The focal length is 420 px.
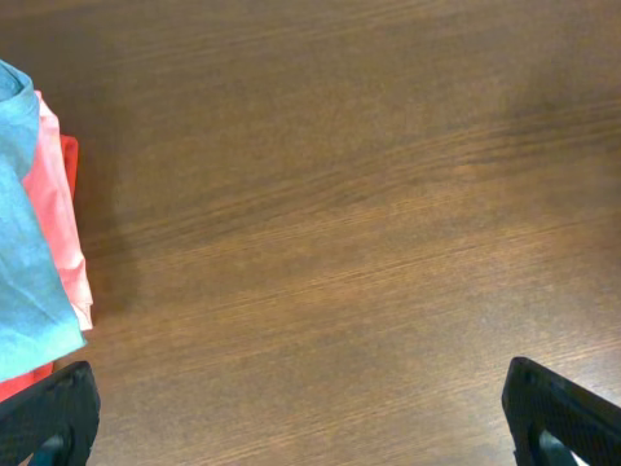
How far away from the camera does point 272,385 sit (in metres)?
0.322

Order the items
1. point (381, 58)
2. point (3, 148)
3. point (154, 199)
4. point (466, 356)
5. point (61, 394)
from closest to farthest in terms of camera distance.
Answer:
1. point (61, 394)
2. point (3, 148)
3. point (466, 356)
4. point (154, 199)
5. point (381, 58)

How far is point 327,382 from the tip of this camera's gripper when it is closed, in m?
0.243

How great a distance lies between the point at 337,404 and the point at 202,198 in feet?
0.661

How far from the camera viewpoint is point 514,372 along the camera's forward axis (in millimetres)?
93

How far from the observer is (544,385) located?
3.19 inches

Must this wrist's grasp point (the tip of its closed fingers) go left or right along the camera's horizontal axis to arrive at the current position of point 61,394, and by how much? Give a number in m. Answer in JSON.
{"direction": "left", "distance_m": 0.046}

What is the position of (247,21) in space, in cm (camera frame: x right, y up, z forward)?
(-6.3, 21.0, 41.6)

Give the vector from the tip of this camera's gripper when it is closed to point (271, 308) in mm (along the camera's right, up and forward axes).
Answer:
(-30, -27, 243)

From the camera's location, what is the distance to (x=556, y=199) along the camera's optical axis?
36.5 cm

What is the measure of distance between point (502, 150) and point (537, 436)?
340 mm

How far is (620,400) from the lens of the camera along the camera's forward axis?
1.055 ft

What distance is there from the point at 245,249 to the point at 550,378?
0.290 metres

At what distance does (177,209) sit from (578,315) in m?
0.343

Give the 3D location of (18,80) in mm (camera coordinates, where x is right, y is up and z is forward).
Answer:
(-218, 114, 308)

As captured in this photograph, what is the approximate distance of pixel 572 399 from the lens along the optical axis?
0.073 m

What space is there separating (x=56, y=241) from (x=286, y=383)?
214 millimetres

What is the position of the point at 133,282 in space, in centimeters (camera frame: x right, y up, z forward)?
(-14.6, -4.1, 34.3)

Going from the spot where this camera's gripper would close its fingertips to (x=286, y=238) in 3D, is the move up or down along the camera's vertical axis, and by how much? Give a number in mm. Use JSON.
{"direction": "up", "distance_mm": 29}

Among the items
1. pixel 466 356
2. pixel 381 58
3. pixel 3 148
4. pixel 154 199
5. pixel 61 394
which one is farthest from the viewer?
pixel 381 58

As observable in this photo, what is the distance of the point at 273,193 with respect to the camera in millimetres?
366

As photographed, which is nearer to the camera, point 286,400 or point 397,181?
point 286,400

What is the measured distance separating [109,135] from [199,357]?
8.56 inches

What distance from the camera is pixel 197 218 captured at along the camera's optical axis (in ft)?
1.177

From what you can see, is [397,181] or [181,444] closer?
[181,444]

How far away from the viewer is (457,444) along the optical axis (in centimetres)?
31.2

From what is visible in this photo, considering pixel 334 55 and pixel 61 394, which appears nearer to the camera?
pixel 61 394
